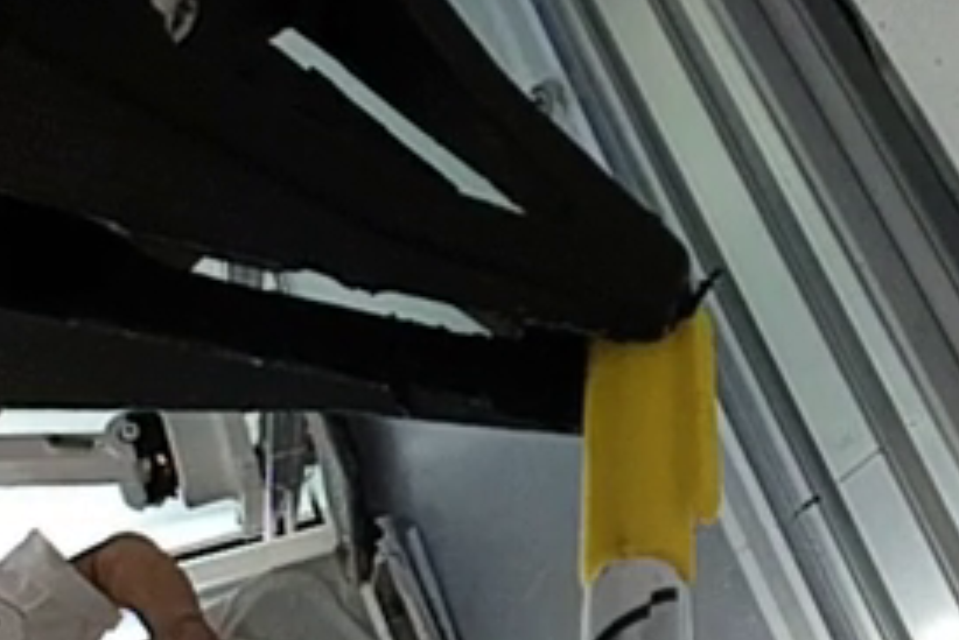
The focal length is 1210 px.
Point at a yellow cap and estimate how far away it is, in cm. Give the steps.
Location: (649, 396)
Edges: (585, 448), (718, 450)
Size in the image = √((718 - 585)² + (450 - 448)²) = 133 px
Real size ≈ 1.4 cm
Distance = focal length · real size / size in the image = 1210 · 1.4 / 133 = 12.7 cm
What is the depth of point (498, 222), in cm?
12.7
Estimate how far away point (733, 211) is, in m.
0.250
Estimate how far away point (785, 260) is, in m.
0.236
